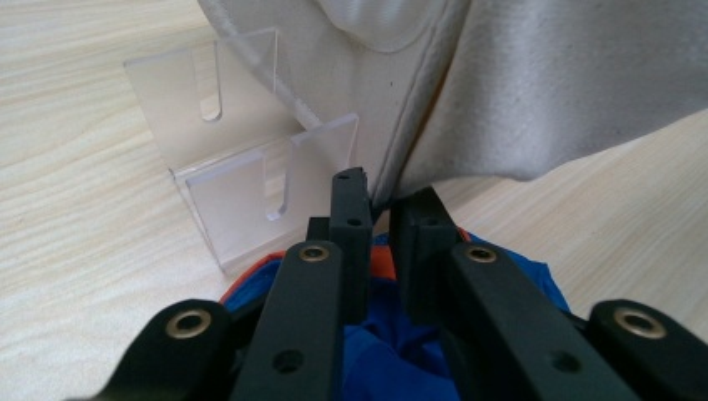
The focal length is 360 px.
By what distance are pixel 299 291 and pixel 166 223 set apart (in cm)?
13.6

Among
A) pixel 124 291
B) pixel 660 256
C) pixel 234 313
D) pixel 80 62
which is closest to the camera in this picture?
pixel 234 313

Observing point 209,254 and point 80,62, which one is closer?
point 209,254

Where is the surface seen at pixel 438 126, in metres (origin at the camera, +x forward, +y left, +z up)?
(0.085, -0.020, 0.017)

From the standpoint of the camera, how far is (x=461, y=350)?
0.072 m

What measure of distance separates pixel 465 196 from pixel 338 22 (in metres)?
0.128

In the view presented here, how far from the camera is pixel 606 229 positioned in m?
0.207

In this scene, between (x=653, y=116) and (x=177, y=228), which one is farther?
(x=177, y=228)

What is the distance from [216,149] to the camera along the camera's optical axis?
0.192m

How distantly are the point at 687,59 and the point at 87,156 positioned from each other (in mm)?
238

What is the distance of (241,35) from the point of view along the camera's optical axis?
0.153 meters

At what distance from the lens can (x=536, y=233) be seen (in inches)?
7.79

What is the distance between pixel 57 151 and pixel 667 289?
33.0 cm

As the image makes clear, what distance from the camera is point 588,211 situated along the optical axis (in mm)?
213

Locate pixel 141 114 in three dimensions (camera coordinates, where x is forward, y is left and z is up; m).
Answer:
(0.212, 0.125, 0.050)

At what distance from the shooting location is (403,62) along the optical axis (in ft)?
0.312

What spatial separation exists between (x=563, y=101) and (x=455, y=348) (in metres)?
0.061

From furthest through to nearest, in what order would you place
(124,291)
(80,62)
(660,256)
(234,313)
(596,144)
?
(80,62)
(660,256)
(124,291)
(596,144)
(234,313)

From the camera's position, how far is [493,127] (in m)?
0.083

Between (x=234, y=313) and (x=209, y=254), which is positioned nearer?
(x=234, y=313)

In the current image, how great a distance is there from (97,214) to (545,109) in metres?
0.191

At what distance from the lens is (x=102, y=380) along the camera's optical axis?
0.134 m

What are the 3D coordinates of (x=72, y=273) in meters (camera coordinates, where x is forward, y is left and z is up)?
(0.155, 0.121, -0.032)
